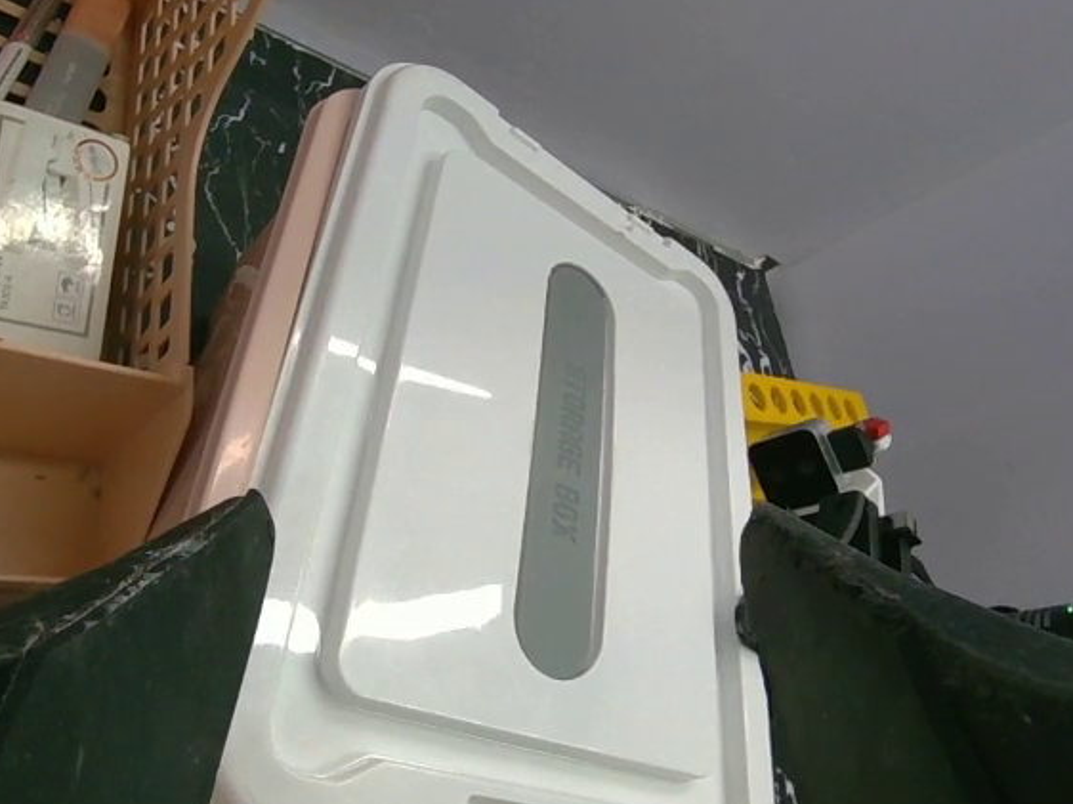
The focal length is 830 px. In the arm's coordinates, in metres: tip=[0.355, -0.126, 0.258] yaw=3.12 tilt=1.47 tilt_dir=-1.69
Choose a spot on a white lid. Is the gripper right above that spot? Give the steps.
White lid: at (501, 709)
Where the gripper would land: (235, 635)
Offset right in the picture ≈ 0.092 m
Offset up in the picture ≈ -0.005 m
Picture right, in the arm's axes = (cos(yaw), sin(yaw)) = (cos(3.12), sin(3.12)) = (-1.000, 0.022)
Picture up, in the arm's axes = (-sin(yaw), cos(yaw)) = (-0.022, -1.000)
Move = offset right × picture right + offset up × picture up = 0.092 × (-1.000, 0.022) + (-0.005) × (-0.022, -1.000) = (-0.092, 0.007) m
Goal = tip + move = (0.355, -0.126) + (-0.092, 0.007) = (0.263, -0.119) m
Length of the move = √((-0.092)² + 0.007²) = 0.092 m
Lined up (within 0.02 m)? 0.092 ≥ 0.02, so no
